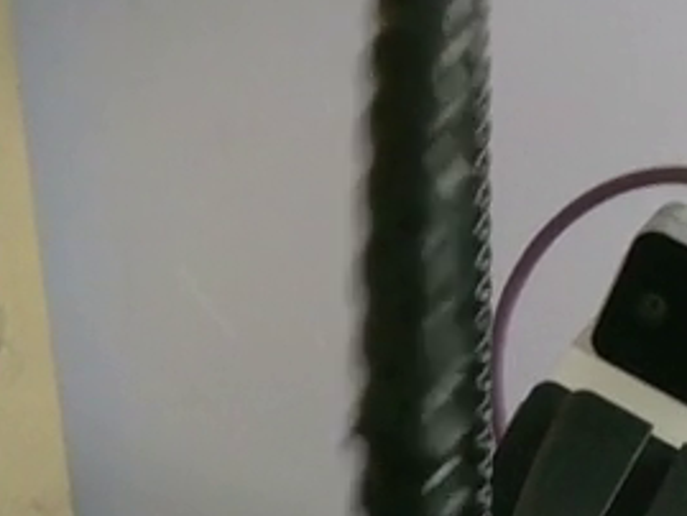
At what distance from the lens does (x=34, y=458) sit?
0.70m

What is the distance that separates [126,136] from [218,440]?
0.701ft

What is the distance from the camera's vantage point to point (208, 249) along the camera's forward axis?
30.66 inches

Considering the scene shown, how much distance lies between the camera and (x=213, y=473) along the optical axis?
2.557 ft

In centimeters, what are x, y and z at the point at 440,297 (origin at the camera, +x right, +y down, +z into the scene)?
(0.7, 0.3, 7.6)

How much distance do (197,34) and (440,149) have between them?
723 millimetres

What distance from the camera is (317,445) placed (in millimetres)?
771

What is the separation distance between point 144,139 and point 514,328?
0.28m

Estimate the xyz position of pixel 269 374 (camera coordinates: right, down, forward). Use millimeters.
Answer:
(-49, 81, 775)

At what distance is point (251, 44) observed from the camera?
2.543ft

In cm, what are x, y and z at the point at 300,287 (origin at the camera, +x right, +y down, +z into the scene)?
(-2.7, 2.2, 77.2)

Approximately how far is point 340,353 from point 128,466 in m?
0.17

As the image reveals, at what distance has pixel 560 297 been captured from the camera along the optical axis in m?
0.75

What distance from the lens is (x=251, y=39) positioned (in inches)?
30.51

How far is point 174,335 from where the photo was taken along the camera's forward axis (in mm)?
781

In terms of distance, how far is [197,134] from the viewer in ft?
2.56
